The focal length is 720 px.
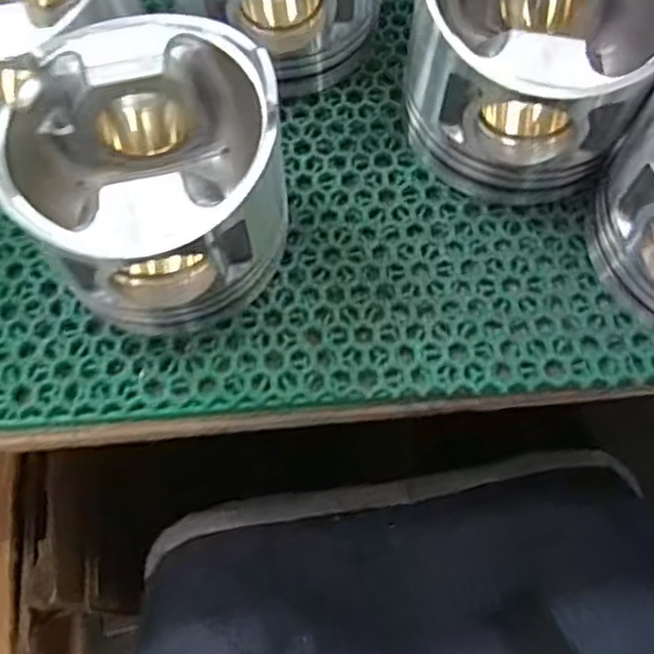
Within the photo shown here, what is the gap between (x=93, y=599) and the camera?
1.613ft

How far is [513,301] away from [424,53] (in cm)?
12.1

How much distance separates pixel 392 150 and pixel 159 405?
0.17 metres

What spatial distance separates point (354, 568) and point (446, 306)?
214 millimetres

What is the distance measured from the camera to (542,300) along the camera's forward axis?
0.34 meters

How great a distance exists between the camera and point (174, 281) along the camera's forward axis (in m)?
0.29

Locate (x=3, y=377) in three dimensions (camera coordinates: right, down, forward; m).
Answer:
(-0.147, 0.023, 0.323)

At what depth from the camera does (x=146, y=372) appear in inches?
12.81

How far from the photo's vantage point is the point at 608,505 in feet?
1.60

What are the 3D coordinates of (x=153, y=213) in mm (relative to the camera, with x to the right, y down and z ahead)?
(-64, -42, 259)

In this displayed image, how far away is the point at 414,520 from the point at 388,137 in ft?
0.83

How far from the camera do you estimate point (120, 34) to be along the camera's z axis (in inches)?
11.27

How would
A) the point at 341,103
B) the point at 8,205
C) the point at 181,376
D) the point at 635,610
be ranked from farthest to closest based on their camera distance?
the point at 635,610, the point at 341,103, the point at 181,376, the point at 8,205

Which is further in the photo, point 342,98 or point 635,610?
point 635,610

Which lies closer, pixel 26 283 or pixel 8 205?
pixel 8 205

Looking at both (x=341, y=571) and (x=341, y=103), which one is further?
(x=341, y=571)

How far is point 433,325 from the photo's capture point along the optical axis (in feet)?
1.09

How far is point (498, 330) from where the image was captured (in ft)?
1.09

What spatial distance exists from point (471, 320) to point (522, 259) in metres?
0.04

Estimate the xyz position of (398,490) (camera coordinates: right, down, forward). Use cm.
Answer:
(4.7, 10.7, 48.7)

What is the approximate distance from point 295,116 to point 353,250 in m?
0.08

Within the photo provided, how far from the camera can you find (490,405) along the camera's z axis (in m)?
0.33

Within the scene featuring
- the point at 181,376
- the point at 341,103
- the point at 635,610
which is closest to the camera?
the point at 181,376
